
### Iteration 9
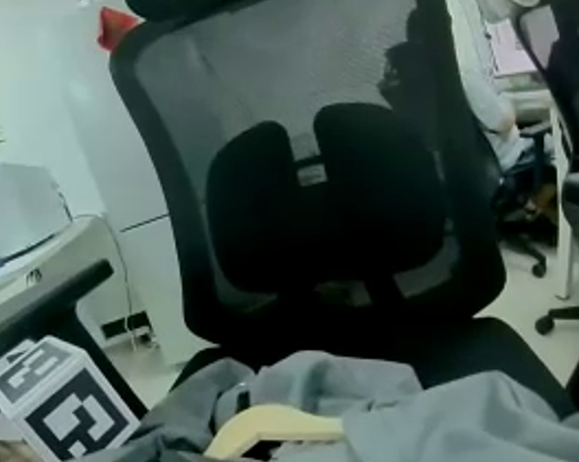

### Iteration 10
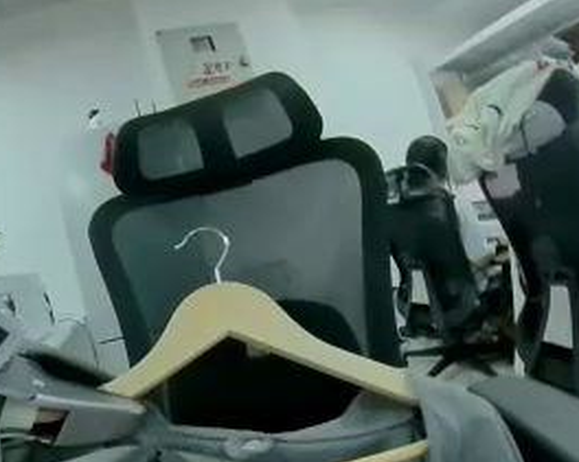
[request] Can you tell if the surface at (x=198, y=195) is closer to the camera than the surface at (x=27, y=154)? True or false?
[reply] True.
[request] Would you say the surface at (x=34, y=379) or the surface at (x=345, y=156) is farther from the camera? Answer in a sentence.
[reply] The more distant is the surface at (x=345, y=156).
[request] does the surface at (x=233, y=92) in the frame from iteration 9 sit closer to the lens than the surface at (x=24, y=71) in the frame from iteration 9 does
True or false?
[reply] True.
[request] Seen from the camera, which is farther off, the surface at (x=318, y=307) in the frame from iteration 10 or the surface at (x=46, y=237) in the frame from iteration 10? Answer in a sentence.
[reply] The more distant is the surface at (x=46, y=237) in the frame from iteration 10.
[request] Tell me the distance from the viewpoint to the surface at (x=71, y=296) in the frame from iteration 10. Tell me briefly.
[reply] Close to 55.9 inches.
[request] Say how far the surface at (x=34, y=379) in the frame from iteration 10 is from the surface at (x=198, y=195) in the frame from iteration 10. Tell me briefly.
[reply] About 18.9 inches apart.
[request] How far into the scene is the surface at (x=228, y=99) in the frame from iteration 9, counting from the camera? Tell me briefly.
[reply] About 19.5 inches.
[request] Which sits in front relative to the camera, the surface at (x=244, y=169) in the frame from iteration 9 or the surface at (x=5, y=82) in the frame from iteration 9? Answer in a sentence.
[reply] The surface at (x=244, y=169) in the frame from iteration 9 sits closer.
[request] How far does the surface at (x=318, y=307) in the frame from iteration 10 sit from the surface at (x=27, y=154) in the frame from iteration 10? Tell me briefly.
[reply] Roughly 68.7 inches.
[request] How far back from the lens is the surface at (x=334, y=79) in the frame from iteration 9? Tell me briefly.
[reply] 18.7 inches from the camera.
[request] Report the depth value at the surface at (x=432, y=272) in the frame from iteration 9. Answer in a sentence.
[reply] It's roughly 19.5 inches from the lens.
